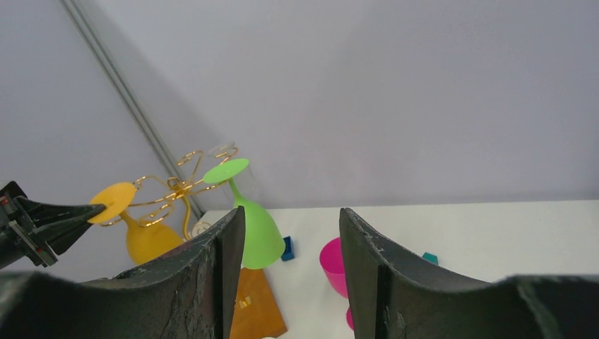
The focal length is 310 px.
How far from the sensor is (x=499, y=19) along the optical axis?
0.526 meters

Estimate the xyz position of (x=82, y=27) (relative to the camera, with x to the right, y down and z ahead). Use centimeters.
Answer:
(-58.7, -38.9, 81.7)

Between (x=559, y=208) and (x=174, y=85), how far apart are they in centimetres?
97.8

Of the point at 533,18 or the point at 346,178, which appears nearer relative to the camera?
the point at 533,18

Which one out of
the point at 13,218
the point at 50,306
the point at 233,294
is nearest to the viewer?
the point at 50,306

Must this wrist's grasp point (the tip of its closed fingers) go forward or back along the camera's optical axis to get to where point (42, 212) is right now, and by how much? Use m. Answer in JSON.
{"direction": "forward", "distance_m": 0.252}

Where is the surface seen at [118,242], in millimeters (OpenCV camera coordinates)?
(-520, 203, 867)

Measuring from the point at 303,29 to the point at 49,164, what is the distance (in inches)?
26.94

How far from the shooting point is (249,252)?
48.8 cm

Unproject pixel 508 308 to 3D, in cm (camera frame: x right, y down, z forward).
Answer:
(2.5, 1.7, 3.6)

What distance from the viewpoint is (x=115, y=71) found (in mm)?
886

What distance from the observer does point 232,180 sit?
461mm

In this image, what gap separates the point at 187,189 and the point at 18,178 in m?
0.463

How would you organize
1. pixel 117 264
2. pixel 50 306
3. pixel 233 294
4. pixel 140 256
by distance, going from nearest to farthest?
pixel 50 306 → pixel 233 294 → pixel 140 256 → pixel 117 264

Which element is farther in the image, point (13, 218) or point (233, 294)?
point (13, 218)

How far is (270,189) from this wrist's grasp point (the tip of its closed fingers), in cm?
81.0

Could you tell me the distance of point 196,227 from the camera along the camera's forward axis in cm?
103.5

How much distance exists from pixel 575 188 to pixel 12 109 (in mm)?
1240

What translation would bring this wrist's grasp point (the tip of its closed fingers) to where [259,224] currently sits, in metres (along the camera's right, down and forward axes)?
(-0.060, 0.063, 0.336)

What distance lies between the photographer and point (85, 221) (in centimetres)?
41.1

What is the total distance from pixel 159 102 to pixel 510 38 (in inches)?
34.64

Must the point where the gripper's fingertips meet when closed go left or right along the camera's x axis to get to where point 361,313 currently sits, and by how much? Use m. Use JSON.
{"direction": "right", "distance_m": 0.024}

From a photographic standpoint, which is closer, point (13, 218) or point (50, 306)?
point (50, 306)

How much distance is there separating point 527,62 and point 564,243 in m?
0.341

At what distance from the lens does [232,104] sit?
824 mm

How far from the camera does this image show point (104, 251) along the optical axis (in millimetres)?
834

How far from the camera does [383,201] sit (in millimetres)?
828
